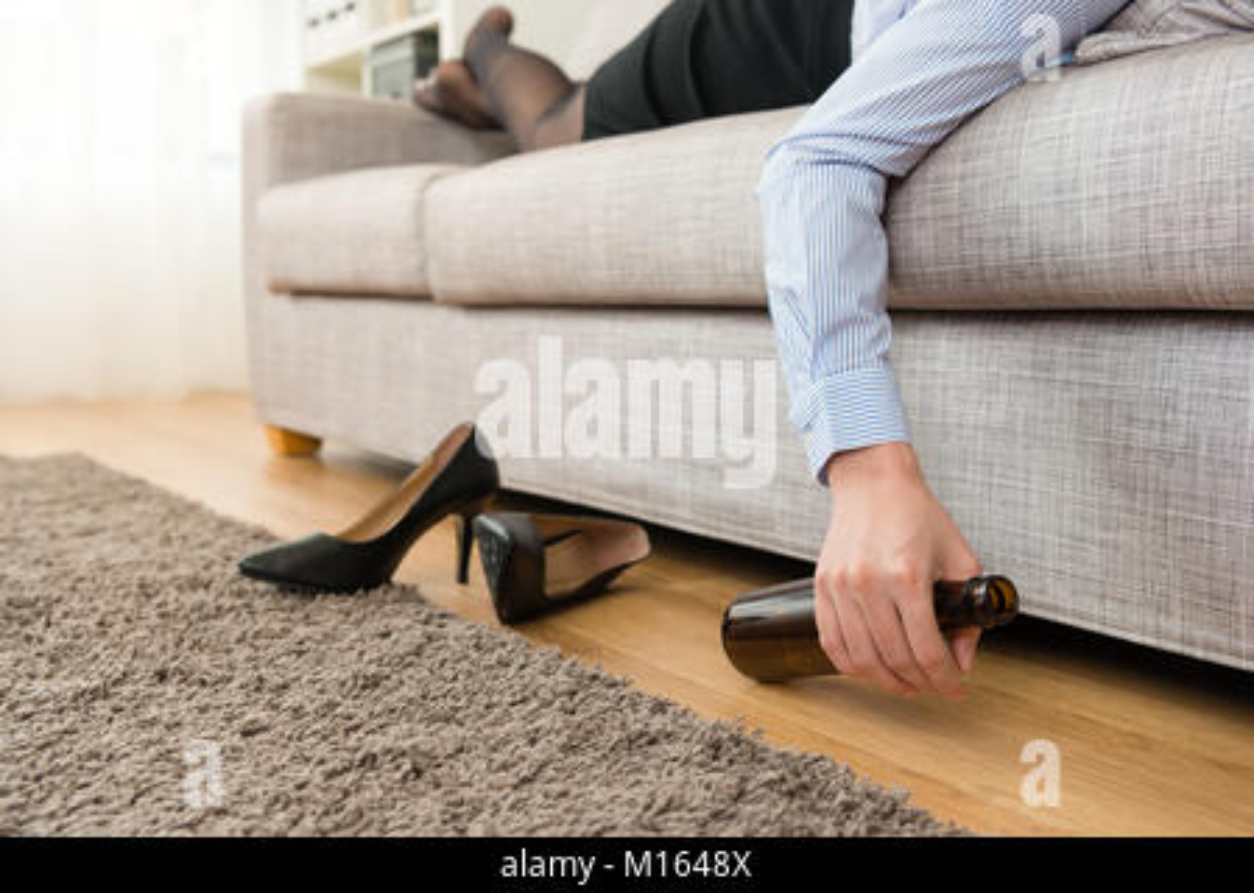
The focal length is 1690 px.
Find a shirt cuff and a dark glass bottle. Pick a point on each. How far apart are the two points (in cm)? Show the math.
Shirt cuff: at (850, 414), depth ≈ 110.2 cm
Dark glass bottle: at (794, 629), depth ≈ 113.5 cm
Gap in the image plane ≈ 14.8 cm
Depth gap = 113.5 − 110.2 = 3.3 cm
Total distance = √(gap in the image plane² + depth gap²) = √(14.8² + 3.3²) = 15.2 cm
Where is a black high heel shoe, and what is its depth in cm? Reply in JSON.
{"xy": [392, 526], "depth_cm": 141.8}
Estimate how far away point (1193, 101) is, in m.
1.061
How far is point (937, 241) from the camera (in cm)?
118.5
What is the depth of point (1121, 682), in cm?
119.7
